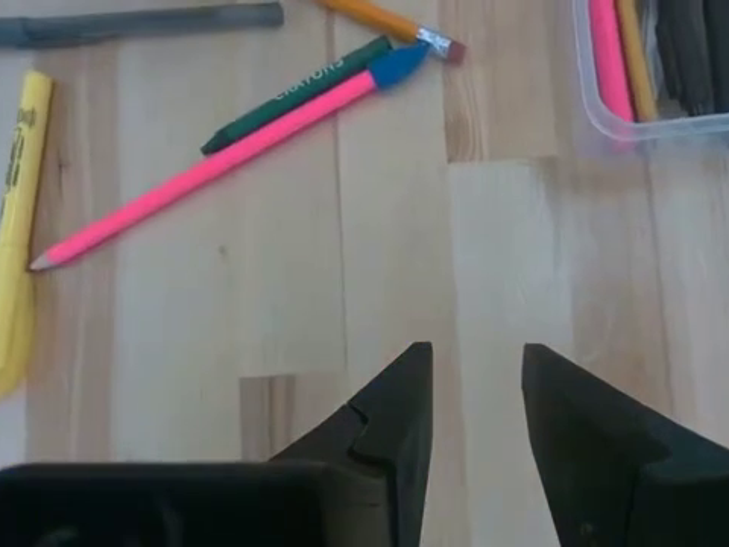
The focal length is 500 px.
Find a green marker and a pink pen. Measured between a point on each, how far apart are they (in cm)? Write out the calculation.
Green marker: at (350, 66), depth ≈ 19.8 cm
Pink pen: at (401, 61), depth ≈ 19.7 cm
Offset across the image ≈ 2.1 cm
Depth offset = 19.8 − 19.7 = 0.1 cm
Total distance = √(offset across the image² + depth offset²) = √(2.1² + 0.1²) = 2.1 cm
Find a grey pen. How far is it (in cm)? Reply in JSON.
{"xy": [23, 32], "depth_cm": 21.2}
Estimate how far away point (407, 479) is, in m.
0.07
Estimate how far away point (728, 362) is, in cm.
18.6
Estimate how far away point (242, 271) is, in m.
0.20
